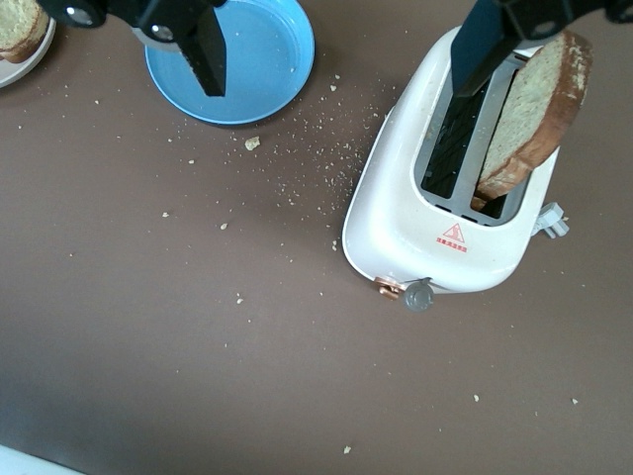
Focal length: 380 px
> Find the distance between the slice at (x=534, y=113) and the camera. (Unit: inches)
Estimated at 9.9 in.
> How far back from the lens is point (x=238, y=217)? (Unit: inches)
Depth: 17.5 in.
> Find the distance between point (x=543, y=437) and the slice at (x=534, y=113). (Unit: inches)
Around 14.5 in.
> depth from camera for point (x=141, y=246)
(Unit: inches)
I'd estimate 17.1 in.
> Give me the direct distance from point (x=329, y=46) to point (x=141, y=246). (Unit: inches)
Approximately 13.1 in.
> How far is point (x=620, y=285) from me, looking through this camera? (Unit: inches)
Roughly 17.9 in.
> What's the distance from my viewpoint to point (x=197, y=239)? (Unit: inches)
Its depth is about 17.2 in.
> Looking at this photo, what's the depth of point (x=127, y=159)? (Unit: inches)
17.6 in.
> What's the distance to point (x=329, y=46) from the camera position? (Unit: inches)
Around 19.0 in.
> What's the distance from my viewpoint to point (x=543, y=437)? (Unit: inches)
Point (x=543, y=437) sits about 16.7 in away.
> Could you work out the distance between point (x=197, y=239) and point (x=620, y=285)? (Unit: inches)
approx 19.9 in
